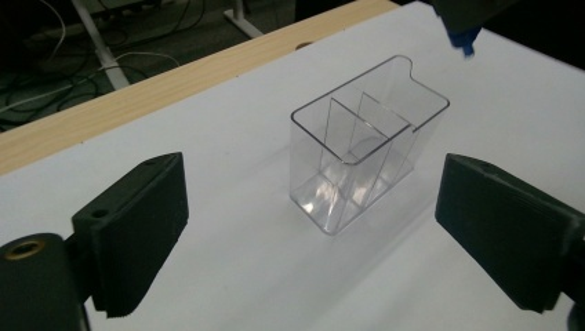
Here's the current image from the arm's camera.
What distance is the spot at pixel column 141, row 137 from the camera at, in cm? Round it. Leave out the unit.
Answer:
33
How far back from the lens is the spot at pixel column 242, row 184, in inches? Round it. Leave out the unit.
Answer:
11
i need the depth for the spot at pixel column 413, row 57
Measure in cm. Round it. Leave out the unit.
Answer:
43
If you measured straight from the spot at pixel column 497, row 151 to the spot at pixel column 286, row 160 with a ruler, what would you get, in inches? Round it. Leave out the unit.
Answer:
9
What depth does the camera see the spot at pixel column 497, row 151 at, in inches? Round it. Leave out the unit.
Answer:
13
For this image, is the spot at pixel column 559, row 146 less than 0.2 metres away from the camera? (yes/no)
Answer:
no
